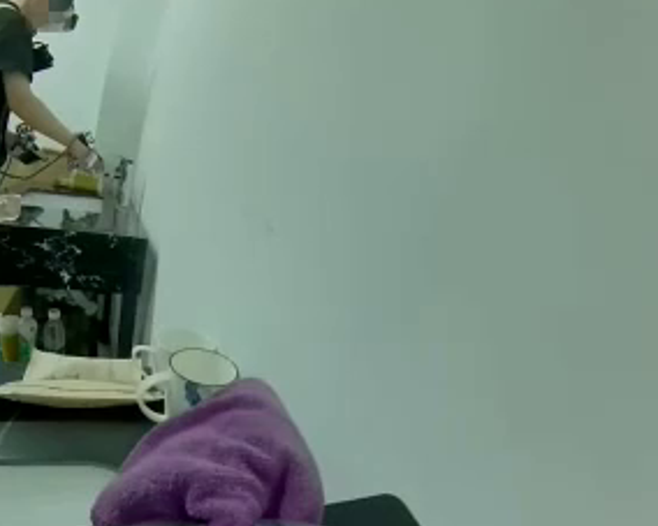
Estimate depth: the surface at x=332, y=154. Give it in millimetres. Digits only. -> 296
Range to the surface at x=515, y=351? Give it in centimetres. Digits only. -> 16.2
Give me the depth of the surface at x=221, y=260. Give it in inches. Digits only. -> 17.7
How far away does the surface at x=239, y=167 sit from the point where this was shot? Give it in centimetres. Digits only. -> 44.2
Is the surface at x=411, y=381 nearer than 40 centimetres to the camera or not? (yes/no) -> Yes
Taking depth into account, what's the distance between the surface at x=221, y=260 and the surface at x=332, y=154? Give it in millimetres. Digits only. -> 227
